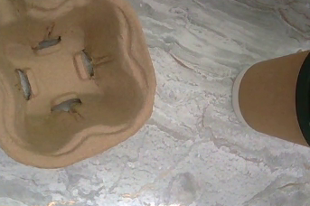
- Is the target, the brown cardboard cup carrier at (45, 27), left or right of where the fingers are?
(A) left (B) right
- A
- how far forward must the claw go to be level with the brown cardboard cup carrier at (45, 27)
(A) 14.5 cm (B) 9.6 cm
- A
